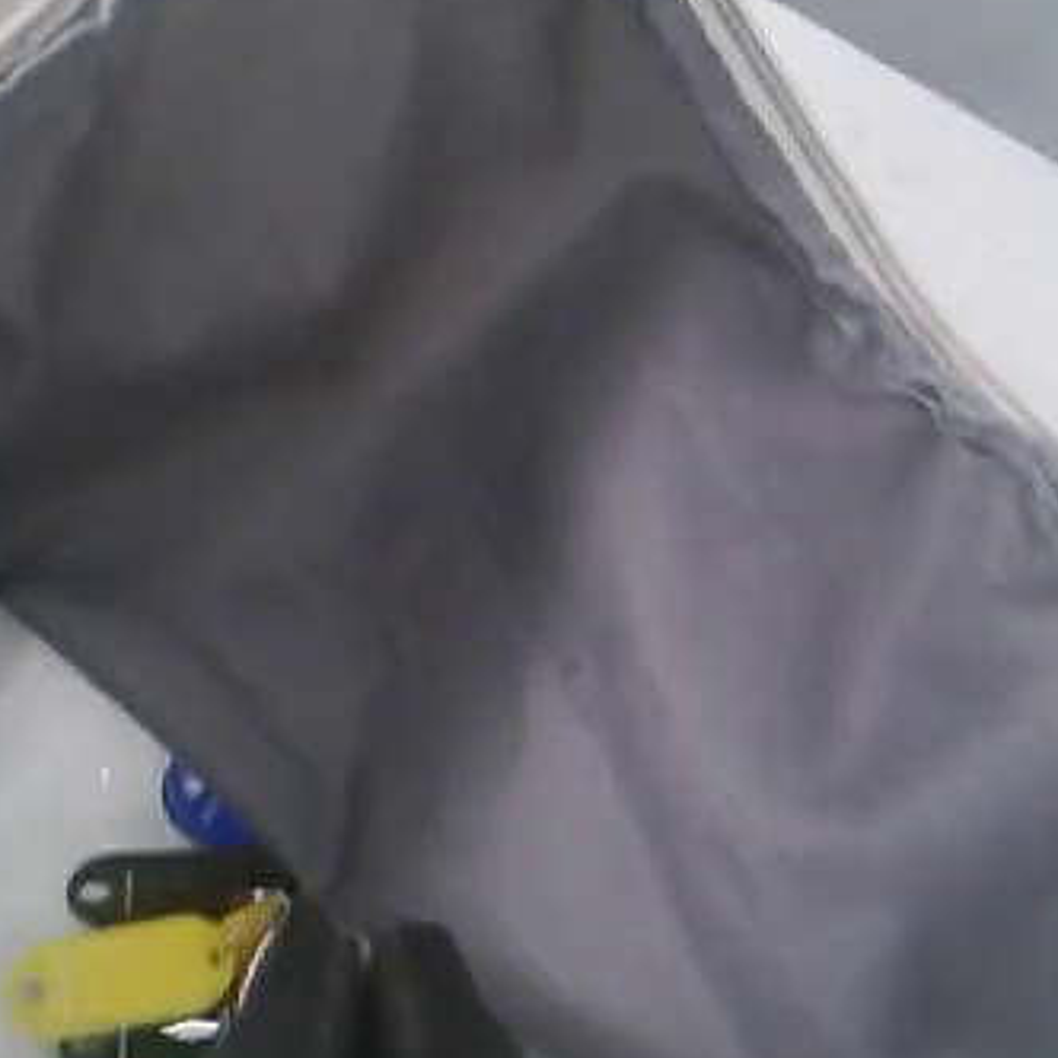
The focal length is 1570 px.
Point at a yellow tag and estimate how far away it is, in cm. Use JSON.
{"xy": [154, 970], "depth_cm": 32.6}
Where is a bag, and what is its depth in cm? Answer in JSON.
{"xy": [450, 406], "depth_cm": 34.7}
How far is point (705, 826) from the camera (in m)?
0.28
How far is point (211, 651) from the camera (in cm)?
34.4
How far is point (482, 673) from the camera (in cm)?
31.9
